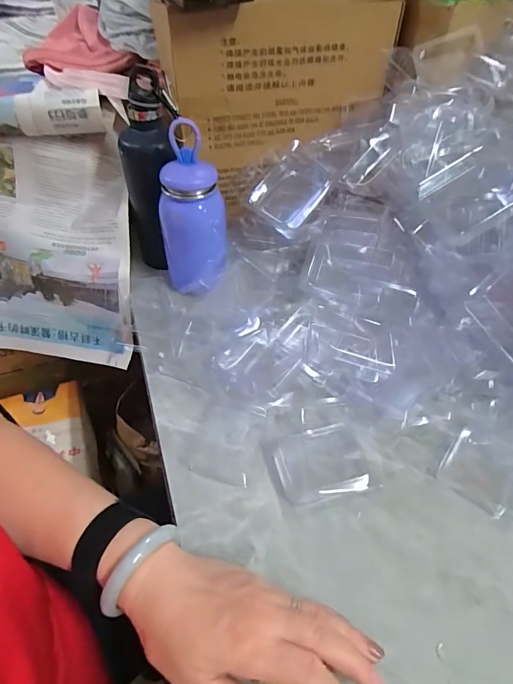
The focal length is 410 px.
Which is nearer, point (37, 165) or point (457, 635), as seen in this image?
point (457, 635)

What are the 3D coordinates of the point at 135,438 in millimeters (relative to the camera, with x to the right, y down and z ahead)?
(-207, 166, 699)

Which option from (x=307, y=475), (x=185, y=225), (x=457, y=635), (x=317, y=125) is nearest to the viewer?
(x=457, y=635)

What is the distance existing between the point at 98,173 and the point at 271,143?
0.789 feet

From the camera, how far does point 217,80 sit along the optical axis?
0.501m

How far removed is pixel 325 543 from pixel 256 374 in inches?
6.73

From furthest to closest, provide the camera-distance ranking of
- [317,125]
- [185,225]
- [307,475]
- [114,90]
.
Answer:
[317,125] → [114,90] → [185,225] → [307,475]

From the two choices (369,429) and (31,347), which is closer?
(369,429)

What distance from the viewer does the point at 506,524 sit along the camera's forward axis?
0.342 meters

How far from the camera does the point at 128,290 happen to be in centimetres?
51.9

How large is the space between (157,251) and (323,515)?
392 mm

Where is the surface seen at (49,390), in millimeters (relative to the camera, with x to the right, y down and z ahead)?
(-388, 92, 768)

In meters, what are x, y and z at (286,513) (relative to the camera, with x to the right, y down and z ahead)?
(0.025, 0.143, 0.342)

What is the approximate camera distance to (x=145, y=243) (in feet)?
1.817

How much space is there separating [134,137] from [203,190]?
0.344 feet

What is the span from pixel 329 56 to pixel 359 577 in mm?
584

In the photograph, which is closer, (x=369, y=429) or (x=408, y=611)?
(x=408, y=611)

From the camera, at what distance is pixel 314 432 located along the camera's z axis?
39.1cm

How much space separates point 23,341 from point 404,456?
1.755ft

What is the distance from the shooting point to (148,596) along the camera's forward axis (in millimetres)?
261

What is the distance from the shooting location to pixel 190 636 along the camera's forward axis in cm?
24.3

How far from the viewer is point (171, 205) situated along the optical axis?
446mm

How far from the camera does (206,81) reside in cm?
50.3
